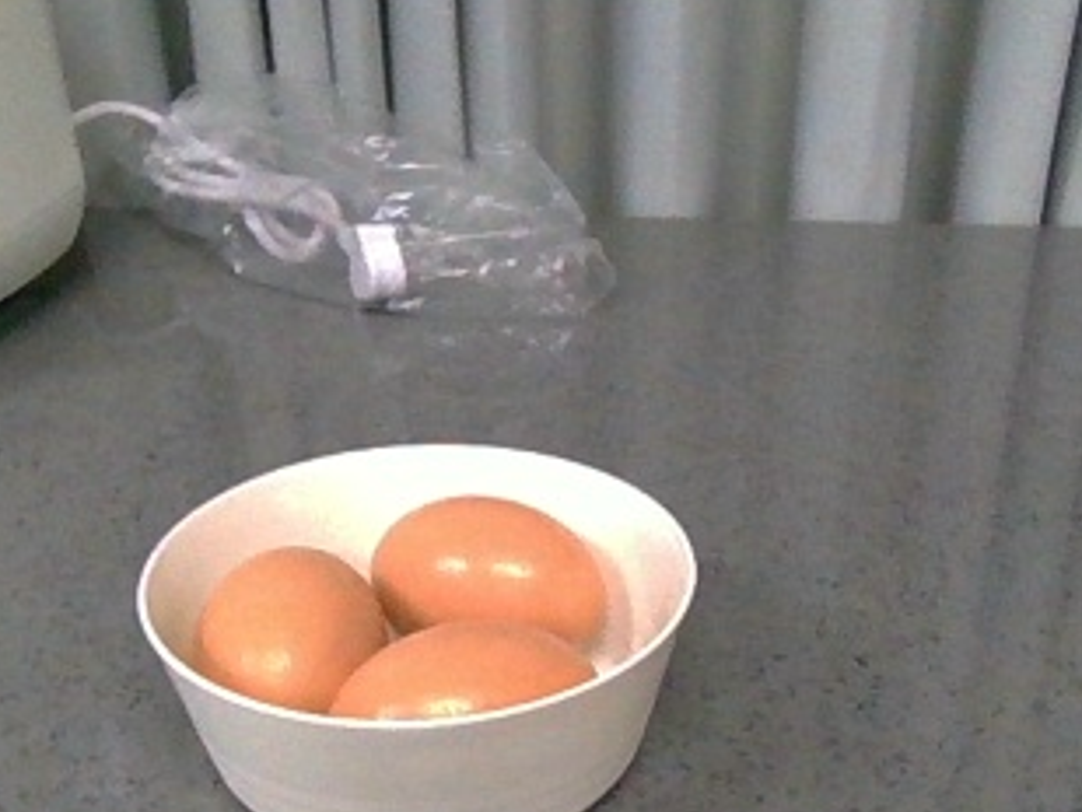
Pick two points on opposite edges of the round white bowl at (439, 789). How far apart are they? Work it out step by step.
Real size ~ 10.6 cm
Edges: (159, 654), (667, 654)
Apparent size = 667 - 159 = 508 px
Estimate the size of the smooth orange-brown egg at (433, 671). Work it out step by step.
Real size ~ 4.8 cm
Edges: (344, 683), (581, 654)
Apparent size = sqrt((581 - 344)**2 + (683 - 654)**2) = 239 px
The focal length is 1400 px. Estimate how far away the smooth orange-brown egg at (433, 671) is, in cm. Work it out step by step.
Depth = focal length * real size / apparent size = 1400 * 4.8 / 239 = 28.1 cm
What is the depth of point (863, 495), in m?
0.440
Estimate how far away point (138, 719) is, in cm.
33.3
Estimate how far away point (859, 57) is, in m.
0.672
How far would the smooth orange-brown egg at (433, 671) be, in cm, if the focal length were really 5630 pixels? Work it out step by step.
Depth = focal length * real size / apparent size = 5630 * 4.8 / 239 = 113.1 cm
